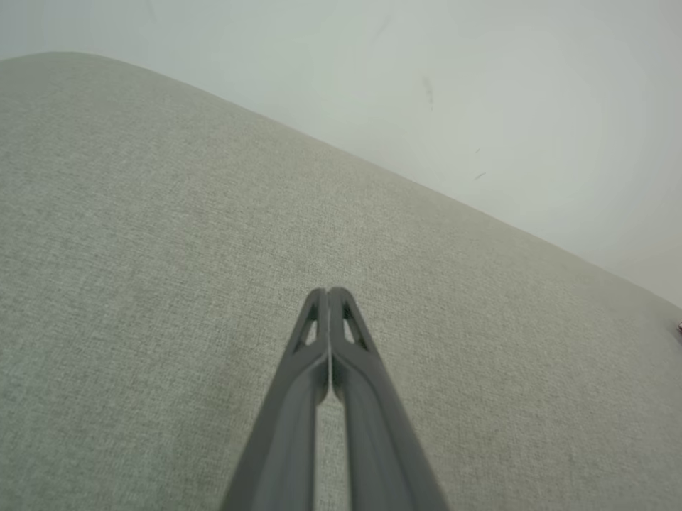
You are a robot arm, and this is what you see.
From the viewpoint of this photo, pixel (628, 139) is 22.7 inches away.
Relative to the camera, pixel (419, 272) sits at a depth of 10.4 inches.
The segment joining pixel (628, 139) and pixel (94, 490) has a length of 30.2 inches.
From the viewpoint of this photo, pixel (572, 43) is 19.2 inches away.
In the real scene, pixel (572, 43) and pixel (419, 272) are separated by 18.4 inches, point to point.
